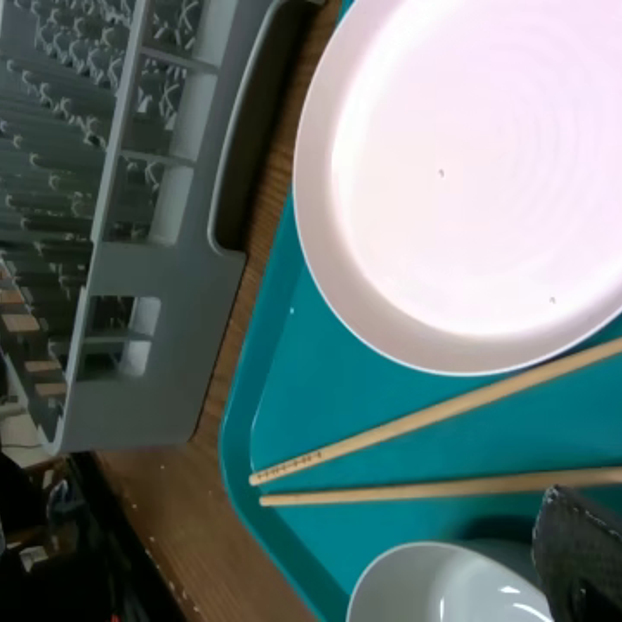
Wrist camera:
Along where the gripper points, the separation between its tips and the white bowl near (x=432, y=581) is 4 in.
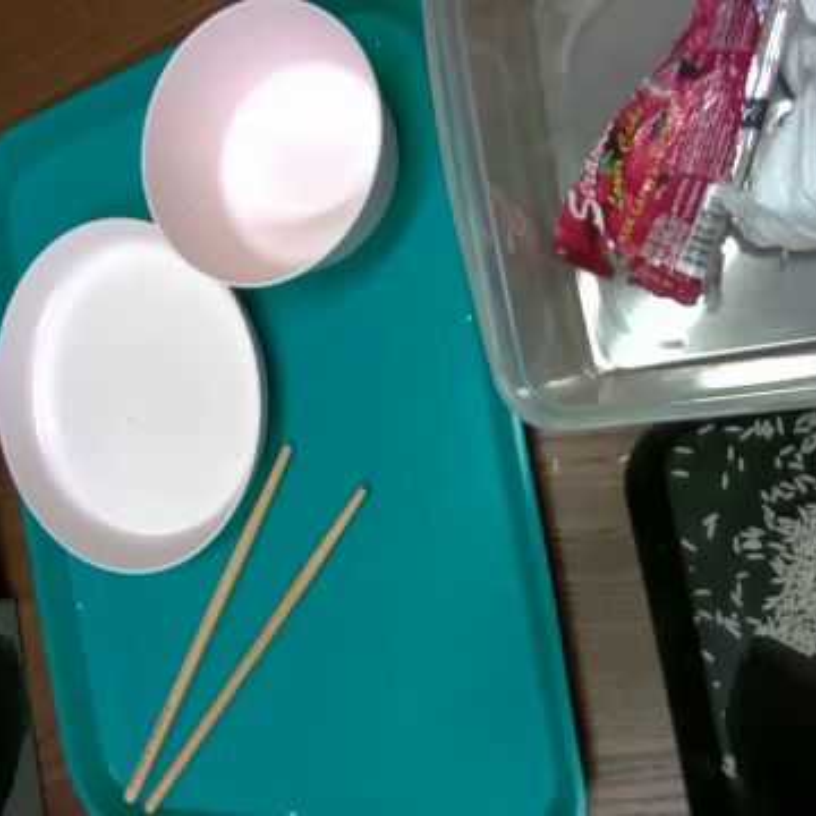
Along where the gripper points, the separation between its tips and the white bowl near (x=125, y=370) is 12 in.
